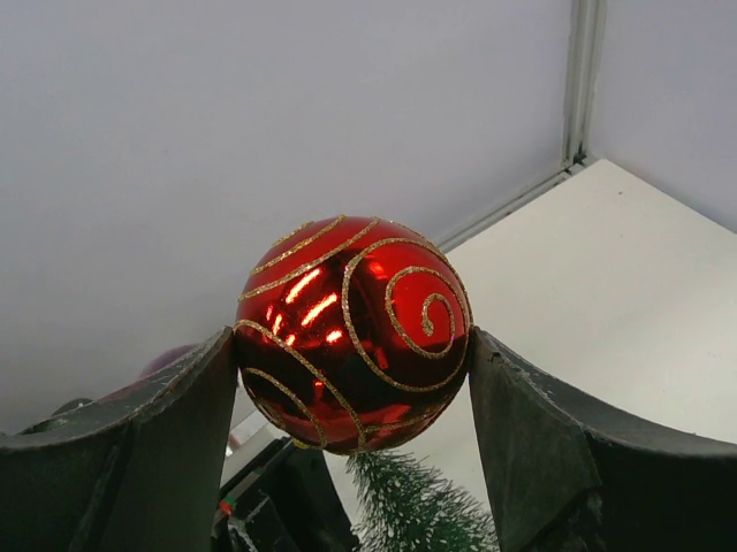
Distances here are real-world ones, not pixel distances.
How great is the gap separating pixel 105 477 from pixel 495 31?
0.662 m

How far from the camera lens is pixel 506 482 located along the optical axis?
10.7 cm

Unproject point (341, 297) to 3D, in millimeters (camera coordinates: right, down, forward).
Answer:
(-7, 5, 117)

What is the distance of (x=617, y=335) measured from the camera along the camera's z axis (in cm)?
56.9

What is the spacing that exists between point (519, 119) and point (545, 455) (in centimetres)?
71.3

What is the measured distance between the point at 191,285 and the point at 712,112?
2.337ft

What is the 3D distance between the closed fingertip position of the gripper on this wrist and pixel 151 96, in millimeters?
424

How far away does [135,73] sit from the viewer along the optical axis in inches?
16.96

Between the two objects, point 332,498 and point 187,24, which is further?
point 187,24

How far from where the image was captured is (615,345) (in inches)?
22.15

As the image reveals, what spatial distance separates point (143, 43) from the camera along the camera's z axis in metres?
0.418

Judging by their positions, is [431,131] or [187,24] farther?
[431,131]

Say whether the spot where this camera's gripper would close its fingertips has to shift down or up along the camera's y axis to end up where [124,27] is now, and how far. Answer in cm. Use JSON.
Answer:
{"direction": "up", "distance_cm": 25.0}

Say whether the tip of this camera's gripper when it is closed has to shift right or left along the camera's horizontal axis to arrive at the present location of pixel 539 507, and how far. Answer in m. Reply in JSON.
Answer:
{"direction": "right", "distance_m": 0.037}

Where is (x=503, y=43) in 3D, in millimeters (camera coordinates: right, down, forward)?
(182, -319, 602)

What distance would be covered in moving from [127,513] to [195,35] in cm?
47.3

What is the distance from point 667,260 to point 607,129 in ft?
0.803

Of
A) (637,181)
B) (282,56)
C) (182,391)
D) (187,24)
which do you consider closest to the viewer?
(182,391)

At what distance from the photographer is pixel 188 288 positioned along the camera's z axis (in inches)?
24.56

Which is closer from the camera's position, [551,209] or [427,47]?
[427,47]

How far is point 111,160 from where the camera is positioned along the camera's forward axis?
0.472m

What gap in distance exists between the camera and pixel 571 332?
1.928 ft

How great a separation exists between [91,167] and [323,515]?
1.382ft

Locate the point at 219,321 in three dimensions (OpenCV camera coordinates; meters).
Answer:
(-0.228, 0.064, 0.688)

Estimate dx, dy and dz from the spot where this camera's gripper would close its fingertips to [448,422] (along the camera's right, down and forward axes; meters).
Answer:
(0.103, 0.158, 0.412)

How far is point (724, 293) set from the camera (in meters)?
0.564

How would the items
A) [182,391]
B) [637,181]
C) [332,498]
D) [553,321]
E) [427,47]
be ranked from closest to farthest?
[182,391]
[332,498]
[427,47]
[553,321]
[637,181]
